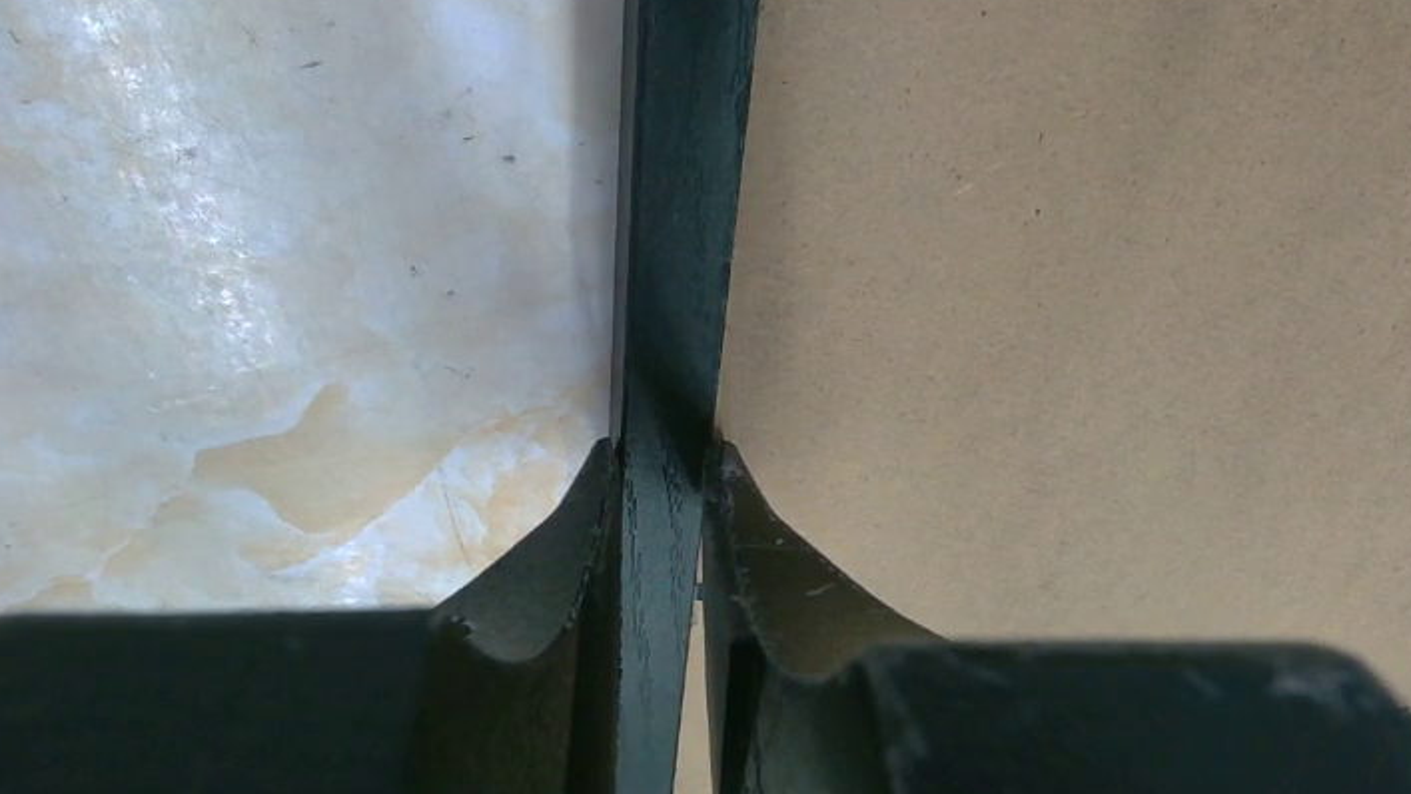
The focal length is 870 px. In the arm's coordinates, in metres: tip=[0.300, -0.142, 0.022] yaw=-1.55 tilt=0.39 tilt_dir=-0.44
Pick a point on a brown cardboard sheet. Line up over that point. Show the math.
Brown cardboard sheet: pixel (1110, 394)
Going straight down, the gripper lands at: (659, 431)
Error right in the image ≈ 0.083 m
Error up in the image ≈ 0.005 m
Image right, in the arm's axes = (cos(yaw), sin(yaw)) = (cos(-1.55), sin(-1.55)) = (0.021, -1.000)
Image up, in the arm's axes = (-sin(yaw), cos(yaw)) = (1.000, 0.021)
Move = error right × image right + error up × image up = 0.083 × (0.021, -1.000) + 0.005 × (1.000, 0.021) = (0.007, -0.083) m
Target = tip + move = (0.300, -0.142) + (0.007, -0.083) = (0.307, -0.225) m
Distance to move = √(0.007² + (-0.083)²) = 0.083 m
Lined up to begin with (within 0.02 m)? 0.083 ≥ 0.02, so no
